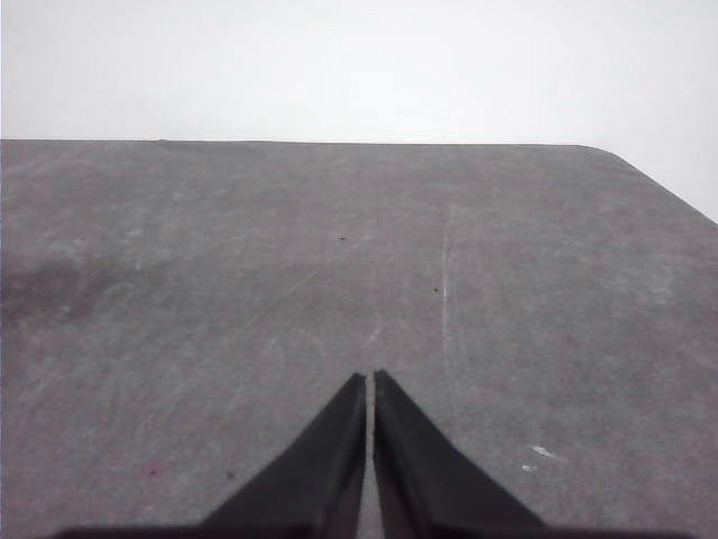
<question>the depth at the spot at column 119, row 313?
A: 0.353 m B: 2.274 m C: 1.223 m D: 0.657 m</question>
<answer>A: 0.353 m</answer>
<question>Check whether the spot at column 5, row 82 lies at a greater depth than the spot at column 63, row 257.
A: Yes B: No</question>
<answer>A: Yes</answer>
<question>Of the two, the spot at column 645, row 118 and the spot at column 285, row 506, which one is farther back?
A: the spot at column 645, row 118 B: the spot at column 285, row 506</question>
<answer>A: the spot at column 645, row 118</answer>
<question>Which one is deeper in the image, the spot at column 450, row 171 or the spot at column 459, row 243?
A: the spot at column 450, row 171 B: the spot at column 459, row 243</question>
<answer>A: the spot at column 450, row 171</answer>
